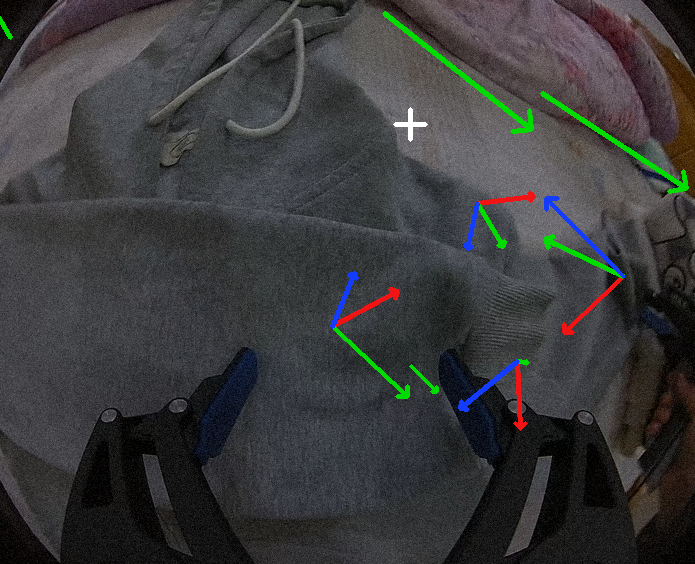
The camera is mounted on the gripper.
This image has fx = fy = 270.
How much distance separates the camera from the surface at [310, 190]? 125mm
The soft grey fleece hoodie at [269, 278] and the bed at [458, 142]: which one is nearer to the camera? the soft grey fleece hoodie
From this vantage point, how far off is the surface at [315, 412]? 116mm
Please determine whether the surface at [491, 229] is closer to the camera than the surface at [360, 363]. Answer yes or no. no
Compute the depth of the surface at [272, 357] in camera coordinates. 115mm
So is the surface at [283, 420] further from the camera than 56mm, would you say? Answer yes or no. yes
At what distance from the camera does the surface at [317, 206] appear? 124mm
